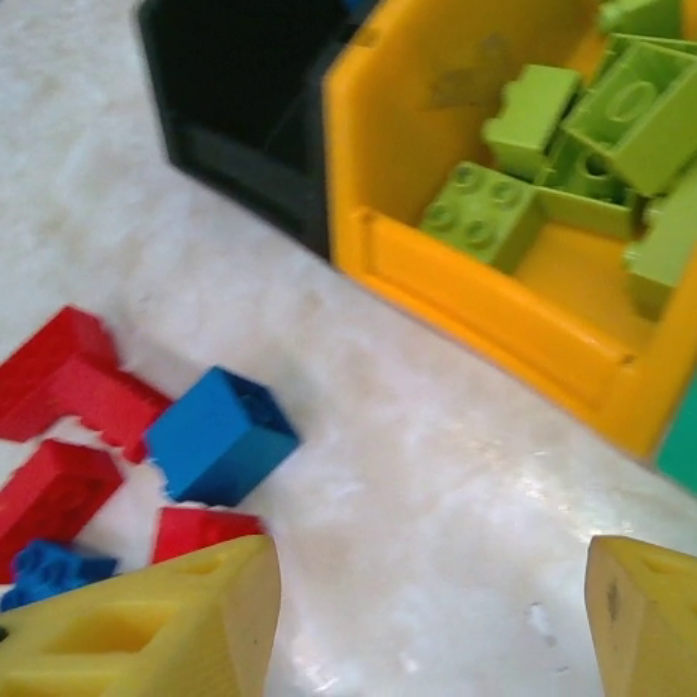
After the red brick @ (54, 374) and the blue brick @ (220, 434) trade places, the blue brick @ (220, 434) ends up on which side of where it started in the image, left or right?
1. right 2. left
Answer: 2.
Relative to the blue brick @ (220, 434), does the gripper go toward or away from it when sliding slightly left in the camera's view?
1. away from 2. toward
Answer: 2.
A vertical line starts at the photo's centre and slides sideways. To cross the red brick @ (54, 374) before reaching a side edge, which way should it slide, left or right?
1. right 2. left
Answer: 2.
